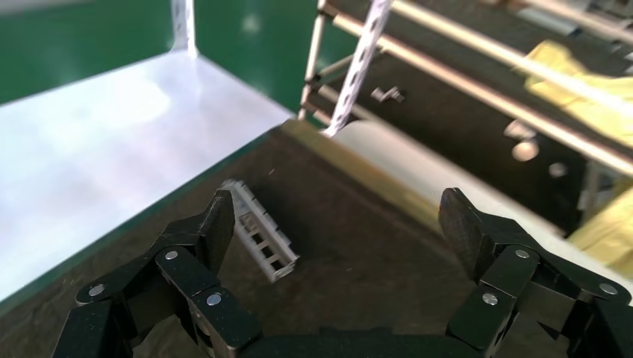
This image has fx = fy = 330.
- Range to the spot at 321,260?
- 37.0 cm
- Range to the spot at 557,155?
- 134.5 cm
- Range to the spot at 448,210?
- 15.3 cm
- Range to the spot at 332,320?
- 33.1 cm
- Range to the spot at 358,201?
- 43.5 cm
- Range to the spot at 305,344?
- 6.8 cm
